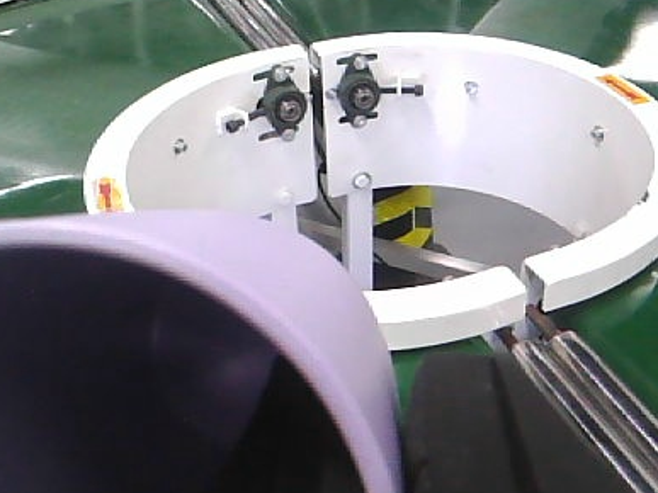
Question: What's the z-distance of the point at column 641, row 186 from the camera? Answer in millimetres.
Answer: The point at column 641, row 186 has a depth from the camera of 874mm.

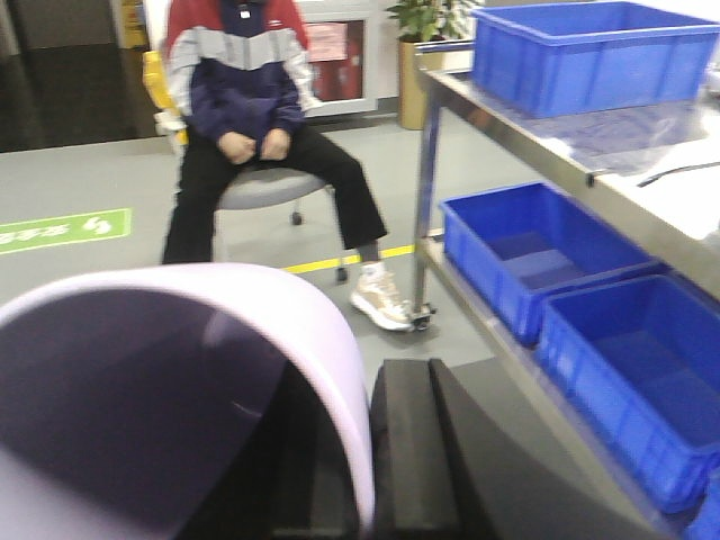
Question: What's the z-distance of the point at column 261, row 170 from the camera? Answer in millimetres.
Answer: The point at column 261, row 170 has a depth from the camera of 1971mm.

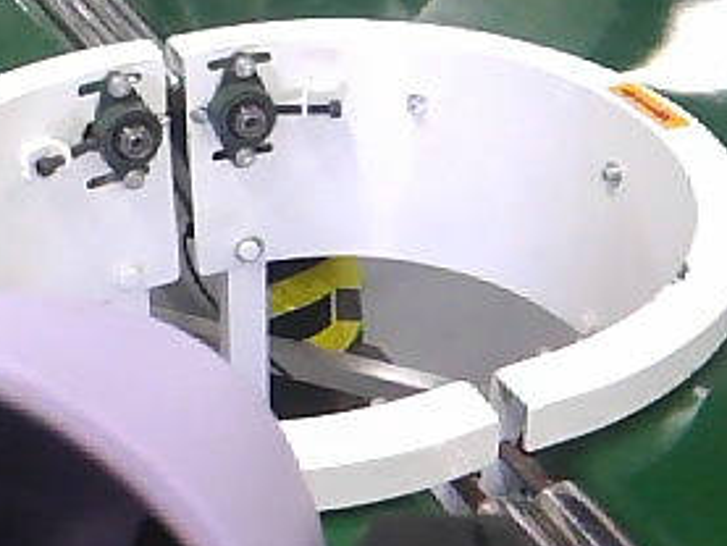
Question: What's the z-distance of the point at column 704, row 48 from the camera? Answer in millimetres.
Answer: The point at column 704, row 48 has a depth from the camera of 1209mm.

